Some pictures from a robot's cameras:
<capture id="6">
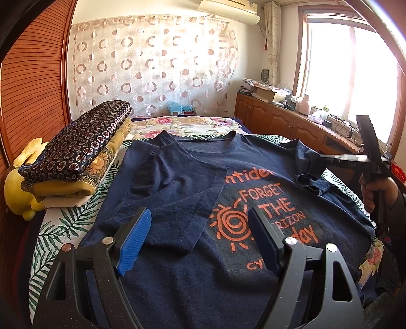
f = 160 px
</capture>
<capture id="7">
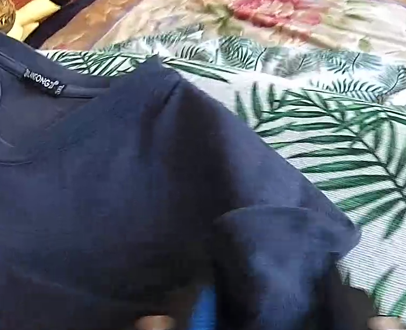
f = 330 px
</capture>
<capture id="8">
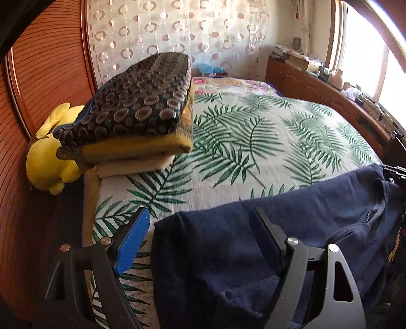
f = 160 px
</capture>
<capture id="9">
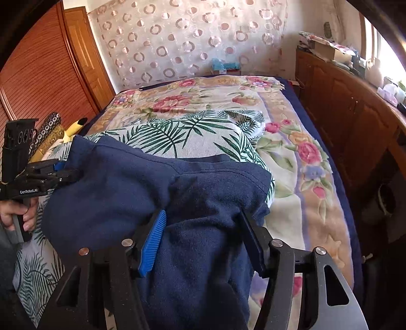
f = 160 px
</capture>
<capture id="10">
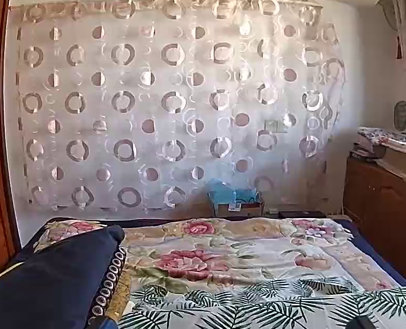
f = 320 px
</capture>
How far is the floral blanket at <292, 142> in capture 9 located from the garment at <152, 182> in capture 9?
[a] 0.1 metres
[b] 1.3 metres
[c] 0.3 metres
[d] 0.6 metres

d

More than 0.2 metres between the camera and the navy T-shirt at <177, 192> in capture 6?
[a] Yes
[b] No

a

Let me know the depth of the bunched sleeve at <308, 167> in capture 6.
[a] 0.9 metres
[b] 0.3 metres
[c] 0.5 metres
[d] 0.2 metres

b

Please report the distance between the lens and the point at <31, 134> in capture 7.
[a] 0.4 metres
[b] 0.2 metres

b

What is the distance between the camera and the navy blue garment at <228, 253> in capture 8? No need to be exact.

0.1 metres

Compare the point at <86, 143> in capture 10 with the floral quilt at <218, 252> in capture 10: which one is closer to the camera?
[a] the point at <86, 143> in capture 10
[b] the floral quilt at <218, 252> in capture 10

b

